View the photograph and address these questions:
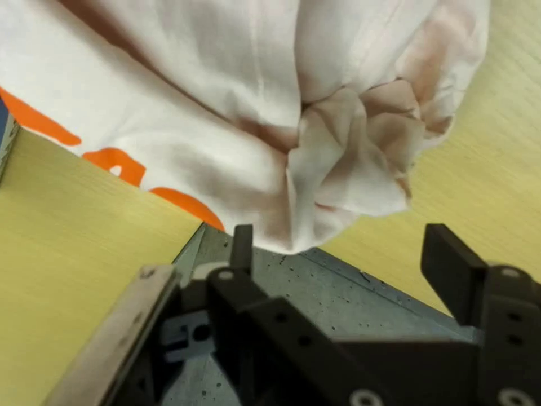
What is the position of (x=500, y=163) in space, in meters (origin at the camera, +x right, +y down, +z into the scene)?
(0.169, -0.029, 0.304)

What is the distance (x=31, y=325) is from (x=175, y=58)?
54.4 centimetres

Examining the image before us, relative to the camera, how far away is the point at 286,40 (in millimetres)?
174

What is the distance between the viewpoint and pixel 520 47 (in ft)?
0.806

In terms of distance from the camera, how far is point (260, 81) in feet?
0.603

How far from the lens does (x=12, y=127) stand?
0.998 feet

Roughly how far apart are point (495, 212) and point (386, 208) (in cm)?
16.6

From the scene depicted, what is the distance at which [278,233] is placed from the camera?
21.3cm

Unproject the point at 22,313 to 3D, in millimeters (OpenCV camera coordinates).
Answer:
(-333, 149, 554)

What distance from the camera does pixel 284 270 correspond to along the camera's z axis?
35.6cm

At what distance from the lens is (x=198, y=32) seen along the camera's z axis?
0.570ft

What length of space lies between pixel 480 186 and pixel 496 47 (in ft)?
0.370

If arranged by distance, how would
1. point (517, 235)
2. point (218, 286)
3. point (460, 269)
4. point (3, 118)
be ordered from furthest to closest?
point (517, 235) > point (3, 118) > point (460, 269) > point (218, 286)

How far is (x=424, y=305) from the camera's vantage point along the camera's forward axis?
1.422ft

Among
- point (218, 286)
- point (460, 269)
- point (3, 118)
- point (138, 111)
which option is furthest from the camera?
point (3, 118)

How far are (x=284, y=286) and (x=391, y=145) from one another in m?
0.162

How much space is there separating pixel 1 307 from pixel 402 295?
0.508 m

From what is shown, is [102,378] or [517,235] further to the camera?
[517,235]

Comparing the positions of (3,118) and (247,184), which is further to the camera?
(3,118)

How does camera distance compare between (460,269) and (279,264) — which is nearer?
(460,269)

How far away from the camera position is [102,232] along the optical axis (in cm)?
41.7

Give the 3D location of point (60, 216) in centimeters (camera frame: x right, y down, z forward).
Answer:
(-20.8, 1.4, 40.9)

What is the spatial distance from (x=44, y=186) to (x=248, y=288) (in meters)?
0.342
